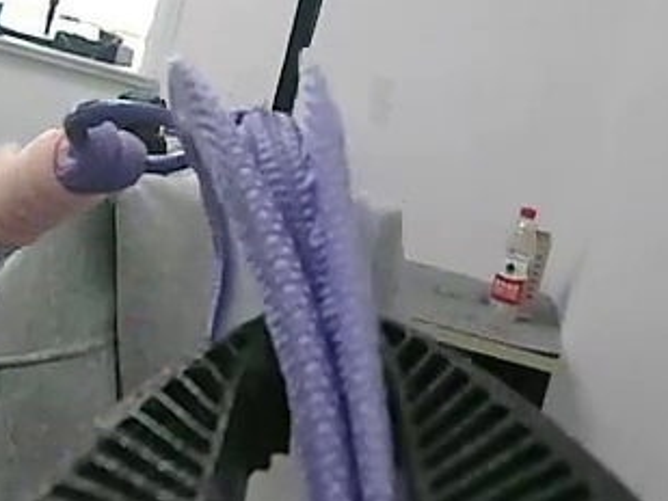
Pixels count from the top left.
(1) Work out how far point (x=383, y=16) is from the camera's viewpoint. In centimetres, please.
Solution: Depth: 193.3 cm.
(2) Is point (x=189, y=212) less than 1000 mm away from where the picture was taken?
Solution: yes
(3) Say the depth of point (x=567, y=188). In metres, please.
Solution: About 1.888 m from the camera.
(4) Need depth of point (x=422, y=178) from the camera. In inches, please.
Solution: I'd estimate 76.6 in.
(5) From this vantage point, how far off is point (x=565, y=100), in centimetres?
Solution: Somewhere near 187.0 cm.
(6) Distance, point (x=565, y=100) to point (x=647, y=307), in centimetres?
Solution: My estimate is 47.4 cm.
